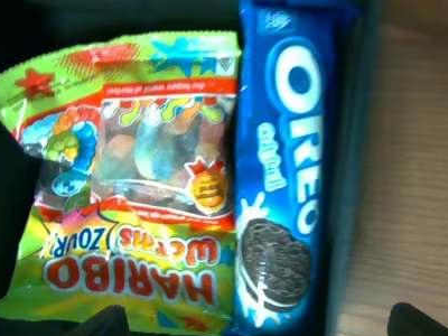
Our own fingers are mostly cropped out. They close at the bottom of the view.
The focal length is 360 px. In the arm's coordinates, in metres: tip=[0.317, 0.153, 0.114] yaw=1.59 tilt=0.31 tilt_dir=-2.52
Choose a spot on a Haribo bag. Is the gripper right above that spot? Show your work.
Haribo bag: at (113, 108)
Going straight down, the gripper lands at: (284, 244)
Offset right in the image ≈ -0.093 m
Offset up in the image ≈ 0.065 m
Image right, in the arm's axes = (cos(yaw), sin(yaw)) = (cos(1.59), sin(1.59)) = (-0.019, 1.000)
Image up, in the arm's axes = (-sin(yaw), cos(yaw)) = (-1.000, -0.019)
Move = offset right · image right + offset up · image up = -0.093 · (-0.019, 1.000) + 0.065 · (-1.000, -0.019) = (-0.063, -0.094) m
New position = tip + move = (0.317, 0.153) + (-0.063, -0.094) = (0.254, 0.059) m
Length of the move = √((-0.063)² + (-0.094)²) = 0.113 m
Lined up (within 0.02 m)? 0.113 ≥ 0.02, so no
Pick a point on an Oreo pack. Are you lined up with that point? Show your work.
Oreo pack: at (295, 28)
Going straight down, the gripper lands at: (284, 244)
Offset right in the image ≈ 0.003 m
Offset up in the image ≈ 0.098 m
Image right, in the arm's axes = (cos(yaw), sin(yaw)) = (cos(1.59), sin(1.59)) = (-0.019, 1.000)
Image up, in the arm's axes = (-sin(yaw), cos(yaw)) = (-1.000, -0.019)
Move = offset right · image right + offset up · image up = 0.003 · (-0.019, 1.000) + 0.098 · (-1.000, -0.019) = (-0.098, 0.001) m
New position = tip + move = (0.317, 0.153) + (-0.098, 0.001) = (0.219, 0.154) m
Length of the move = √((-0.098)² + 0.001²) = 0.098 m
Lined up (within 0.02 m)? 0.098 ≥ 0.02, so no
